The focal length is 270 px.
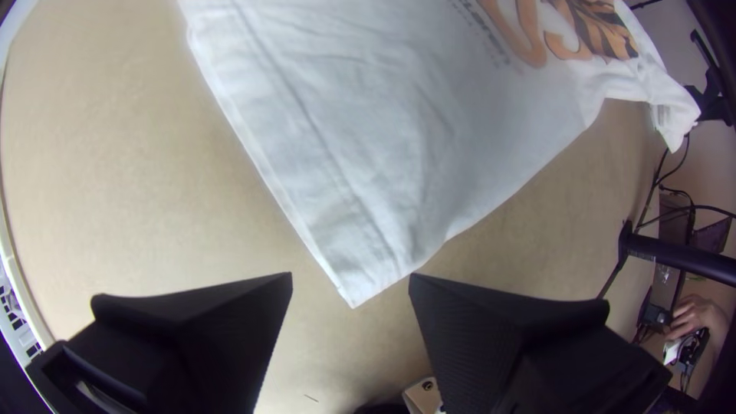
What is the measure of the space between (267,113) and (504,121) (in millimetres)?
144

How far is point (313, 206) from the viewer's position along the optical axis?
132mm

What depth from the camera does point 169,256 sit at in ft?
0.40

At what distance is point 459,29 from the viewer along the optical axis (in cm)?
13.3

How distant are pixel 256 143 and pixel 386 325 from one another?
0.409 ft

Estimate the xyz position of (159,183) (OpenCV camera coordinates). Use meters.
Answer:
(-0.105, -0.016, 0.118)

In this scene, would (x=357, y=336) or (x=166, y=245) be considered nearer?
(x=166, y=245)

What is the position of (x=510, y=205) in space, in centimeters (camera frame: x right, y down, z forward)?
(10.5, -0.4, 15.1)

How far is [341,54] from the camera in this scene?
125 mm

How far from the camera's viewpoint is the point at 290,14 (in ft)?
0.39

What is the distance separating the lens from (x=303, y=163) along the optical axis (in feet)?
0.42

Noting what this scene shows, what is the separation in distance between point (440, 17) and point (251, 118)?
0.443ft

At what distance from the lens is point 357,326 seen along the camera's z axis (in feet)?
0.47

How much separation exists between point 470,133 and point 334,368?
0.17m

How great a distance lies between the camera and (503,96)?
0.14 metres

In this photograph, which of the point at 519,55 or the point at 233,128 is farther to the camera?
the point at 519,55

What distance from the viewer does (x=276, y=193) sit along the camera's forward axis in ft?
0.42

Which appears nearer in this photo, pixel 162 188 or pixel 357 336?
pixel 162 188

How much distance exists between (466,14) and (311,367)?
10.12 inches

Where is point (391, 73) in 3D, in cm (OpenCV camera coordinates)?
(2.3, -7.6, 13.0)

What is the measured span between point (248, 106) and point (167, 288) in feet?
0.37
